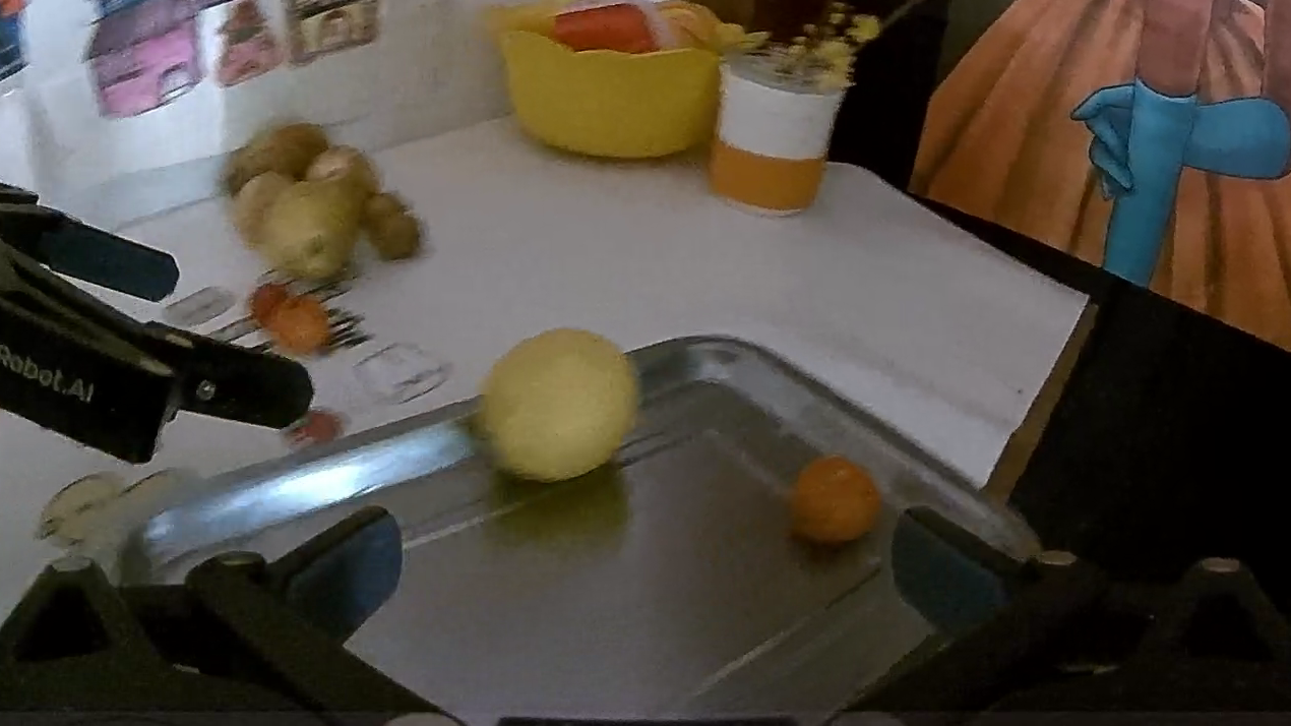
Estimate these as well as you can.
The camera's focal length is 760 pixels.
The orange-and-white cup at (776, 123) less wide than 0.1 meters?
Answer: Yes
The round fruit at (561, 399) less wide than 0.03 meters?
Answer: No
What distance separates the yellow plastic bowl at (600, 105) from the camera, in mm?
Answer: Around 511 millimeters
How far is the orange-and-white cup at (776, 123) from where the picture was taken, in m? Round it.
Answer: Around 0.48 meters
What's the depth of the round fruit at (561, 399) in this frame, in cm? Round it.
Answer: Around 26 centimeters
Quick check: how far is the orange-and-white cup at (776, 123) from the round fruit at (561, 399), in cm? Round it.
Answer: Around 29 centimeters
